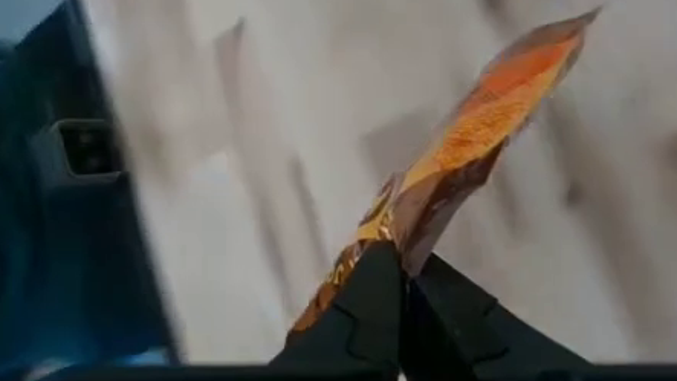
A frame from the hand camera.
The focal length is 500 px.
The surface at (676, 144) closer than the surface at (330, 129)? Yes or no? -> yes
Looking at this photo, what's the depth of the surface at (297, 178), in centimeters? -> Maybe 30.6 cm.
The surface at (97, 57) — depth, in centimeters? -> I'd estimate 38.5 cm.
